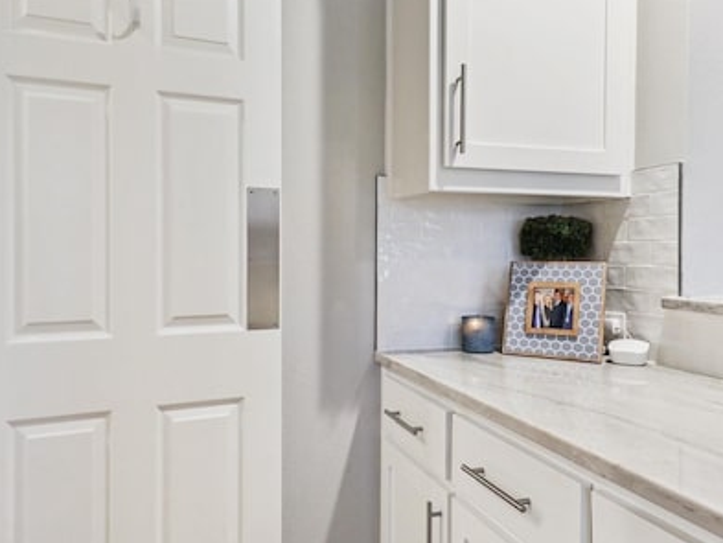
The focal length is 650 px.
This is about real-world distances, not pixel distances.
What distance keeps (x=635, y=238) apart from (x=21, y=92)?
5.31 ft

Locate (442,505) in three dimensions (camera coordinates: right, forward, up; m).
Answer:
(0.18, 1.49, -0.53)

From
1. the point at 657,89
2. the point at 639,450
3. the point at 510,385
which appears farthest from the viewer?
the point at 657,89

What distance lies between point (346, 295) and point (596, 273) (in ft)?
2.33

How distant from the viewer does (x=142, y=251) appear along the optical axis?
5.40 feet

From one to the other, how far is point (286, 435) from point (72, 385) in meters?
0.60

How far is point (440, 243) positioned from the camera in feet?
6.46

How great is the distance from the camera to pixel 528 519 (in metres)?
1.12

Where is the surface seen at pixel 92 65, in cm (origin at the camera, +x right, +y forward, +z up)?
(-66, 158, 50)

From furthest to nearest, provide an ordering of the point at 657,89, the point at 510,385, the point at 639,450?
the point at 657,89 → the point at 510,385 → the point at 639,450

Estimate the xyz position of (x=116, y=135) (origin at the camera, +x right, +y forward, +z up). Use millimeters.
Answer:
(-606, 1609, 339)

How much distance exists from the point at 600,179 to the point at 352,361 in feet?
2.87

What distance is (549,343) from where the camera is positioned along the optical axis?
71.0 inches

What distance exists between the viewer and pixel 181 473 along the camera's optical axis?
1719 millimetres

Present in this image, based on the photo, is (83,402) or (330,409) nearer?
(83,402)

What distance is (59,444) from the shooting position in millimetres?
1604

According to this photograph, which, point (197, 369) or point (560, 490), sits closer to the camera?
point (560, 490)

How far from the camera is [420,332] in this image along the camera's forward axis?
6.41ft

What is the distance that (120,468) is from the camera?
5.44ft

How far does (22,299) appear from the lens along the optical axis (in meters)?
1.55

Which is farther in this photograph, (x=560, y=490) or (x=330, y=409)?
(x=330, y=409)

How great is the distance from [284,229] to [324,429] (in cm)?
60

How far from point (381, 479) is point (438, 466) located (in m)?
0.47
